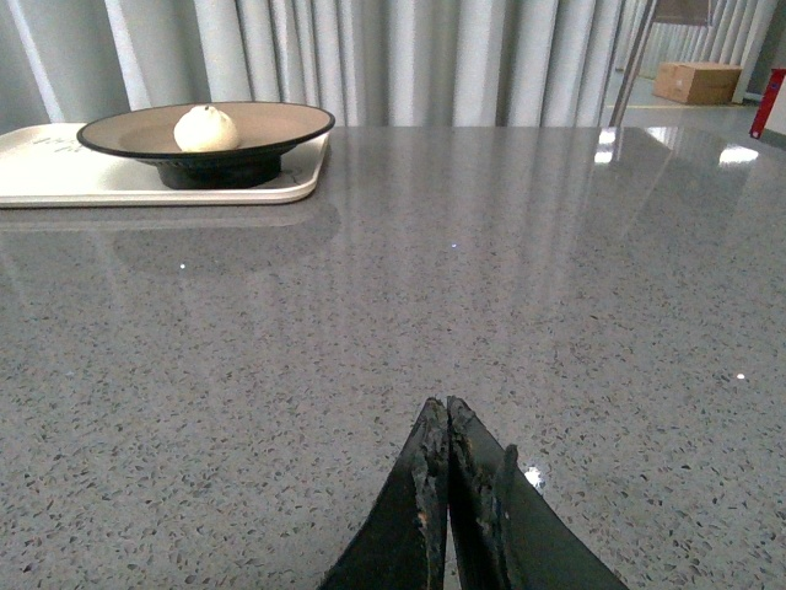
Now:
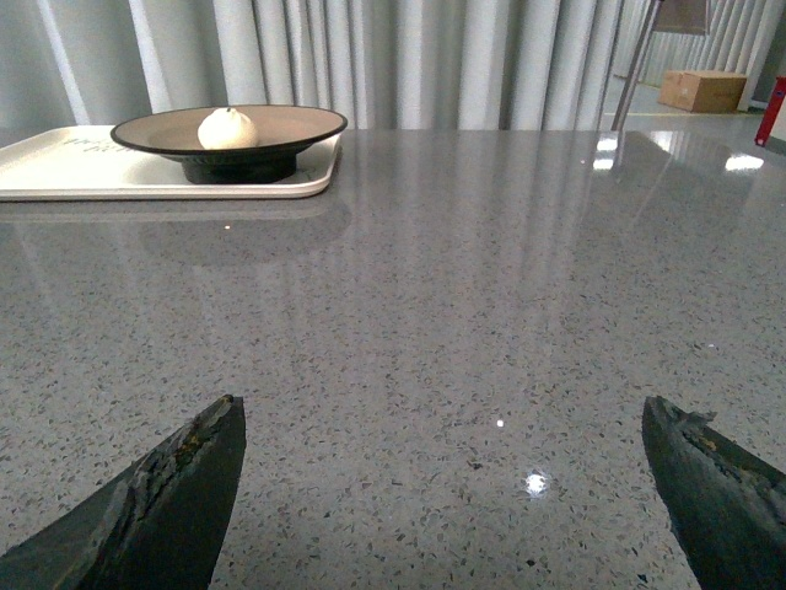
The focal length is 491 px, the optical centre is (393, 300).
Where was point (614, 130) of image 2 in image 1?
[612, 126]
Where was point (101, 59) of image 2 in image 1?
[74, 53]
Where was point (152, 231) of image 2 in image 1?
[121, 243]
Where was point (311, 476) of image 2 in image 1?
[284, 555]
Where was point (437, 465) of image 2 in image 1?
hidden
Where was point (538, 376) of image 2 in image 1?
[548, 418]
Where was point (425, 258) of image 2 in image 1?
[419, 273]
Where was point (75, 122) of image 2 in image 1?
[48, 118]
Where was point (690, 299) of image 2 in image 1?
[712, 319]
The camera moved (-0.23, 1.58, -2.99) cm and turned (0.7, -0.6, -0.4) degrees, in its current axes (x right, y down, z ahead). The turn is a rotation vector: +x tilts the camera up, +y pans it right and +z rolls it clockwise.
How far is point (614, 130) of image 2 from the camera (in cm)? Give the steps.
In image 1: (612, 126)
Lens distortion: small
Corrected for the turn = (612, 126) rotated by (-0.7, 0.6, 0.4) degrees = (618, 133)
Shift in x = 618 - 614 = 4 px, too small to triangulate
Depth by eye ≈ 72.2 cm
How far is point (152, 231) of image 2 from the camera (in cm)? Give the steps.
In image 1: (121, 243)
Lens distortion: small
Corrected for the turn = (121, 243) rotated by (-0.7, 0.6, 0.4) degrees = (128, 248)
Shift in x = 128 - 152 = -24 px
Pixels from centre = 128 - 393 = -265 px
Depth = (focal length · move right - pixels from centre · move ahead) / shift = (491 · (-0.23) - (-265) · (-2.99)) / (-24) = (-112.93 - 792.35) / (-24) = -905.28 / (-24) = 37.7 cm
